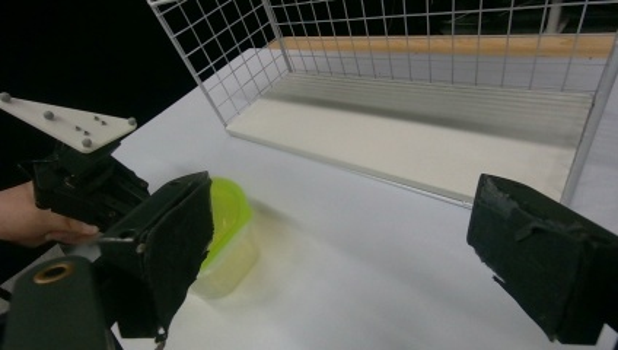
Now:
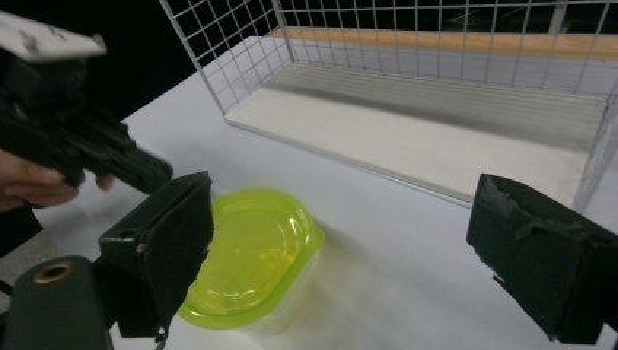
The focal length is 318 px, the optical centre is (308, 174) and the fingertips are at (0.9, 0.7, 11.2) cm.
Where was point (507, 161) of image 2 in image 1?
[499, 159]
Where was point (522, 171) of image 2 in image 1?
[513, 169]
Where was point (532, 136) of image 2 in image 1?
[522, 134]
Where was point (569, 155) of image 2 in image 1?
[557, 151]
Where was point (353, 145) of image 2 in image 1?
[350, 150]
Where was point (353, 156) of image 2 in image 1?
[350, 161]
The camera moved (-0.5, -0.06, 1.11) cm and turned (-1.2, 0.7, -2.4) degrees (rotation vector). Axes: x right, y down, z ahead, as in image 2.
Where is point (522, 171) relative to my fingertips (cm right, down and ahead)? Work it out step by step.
In image 1: (513, 169)
Lens distortion: small, but the parallax is too slight for a reliable depth
Estimated depth ≈ 25.0 cm
Right of the camera ≈ 17.0 cm
Down from the camera ≈ -0.3 cm
Offset = (right, down, depth) - fingertips = (17.0, -0.3, 25.0) - (0.9, 0.7, 11.2) = (16.1, -1.0, 13.8) cm
Is that point where the fingertips would close? no
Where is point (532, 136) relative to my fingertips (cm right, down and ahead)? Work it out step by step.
In image 1: (522, 134)
Lens distortion: small, but the parallax is too slight for a reliable depth
Estimated depth ≈ 27.2 cm
Right of the camera ≈ 19.4 cm
Down from the camera ≈ -3.3 cm
Offset = (right, down, depth) - fingertips = (19.4, -3.3, 27.2) - (0.9, 0.7, 11.2) = (18.5, -4.0, 16.0) cm
Is that point where the fingertips would close? no
